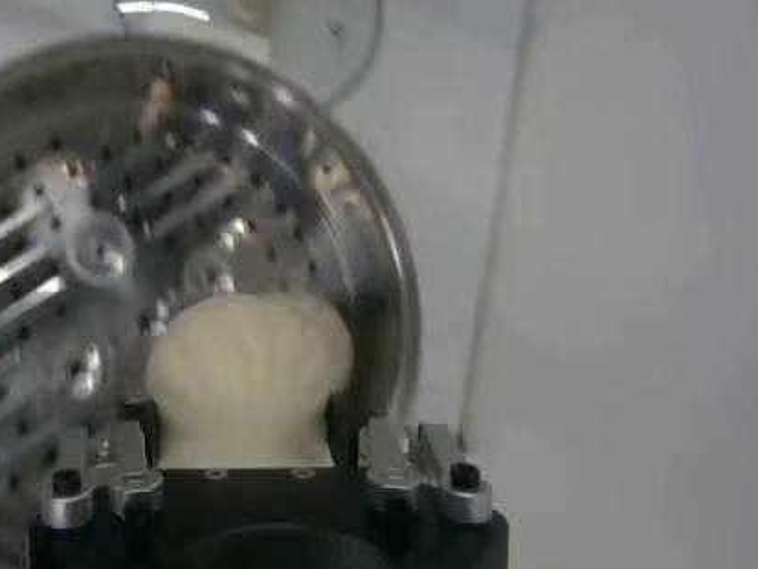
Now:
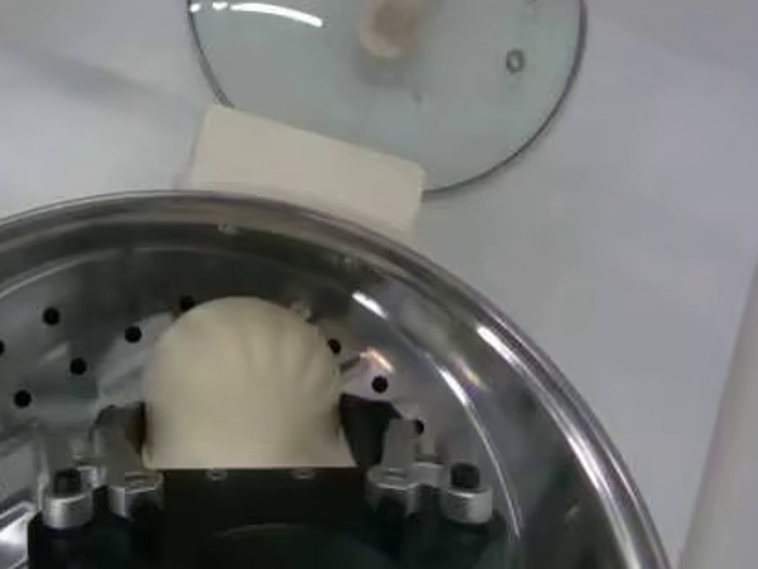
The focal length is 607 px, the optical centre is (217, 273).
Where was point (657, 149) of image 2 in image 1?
[433, 87]
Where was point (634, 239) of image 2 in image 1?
[424, 145]
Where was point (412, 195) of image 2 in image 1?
[263, 50]
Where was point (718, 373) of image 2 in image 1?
[484, 230]
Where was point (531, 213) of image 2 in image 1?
[356, 128]
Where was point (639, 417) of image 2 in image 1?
[438, 260]
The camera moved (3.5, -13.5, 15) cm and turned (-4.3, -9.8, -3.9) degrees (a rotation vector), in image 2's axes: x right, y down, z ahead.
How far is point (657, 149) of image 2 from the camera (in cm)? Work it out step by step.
In image 1: (433, 87)
Lens distortion: small
Without the rotation = (433, 87) rotated by (4.3, 9.8, 3.9) degrees = (583, 38)
Parallax in y = 38 − 149 = -111 px
Pixels from centre = 38 − 273 = -235 px
Depth = (focal length × move down − pixels from centre × move ahead) / parallax = (607 × (-13.5) − (-235) × 15) / (-111) = (-8194.5 − (-3525)) / (-111) = -4669.5 / (-111) = 42.1 cm
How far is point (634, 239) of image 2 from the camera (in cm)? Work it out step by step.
In image 1: (424, 145)
Lens distortion: small
Without the rotation = (424, 145) rotated by (4.3, 9.8, 3.9) degrees = (565, 104)
Parallax in y = 104 − 239 = -135 px
Pixels from centre = 104 − 273 = -169 px
Depth = (focal length × move down − pixels from centre × move ahead) / parallax = (607 × (-13.5) − (-169) × 15) / (-135) = (-8194.5 − (-2535)) / (-135) = -5659.5 / (-135) = 41.9 cm
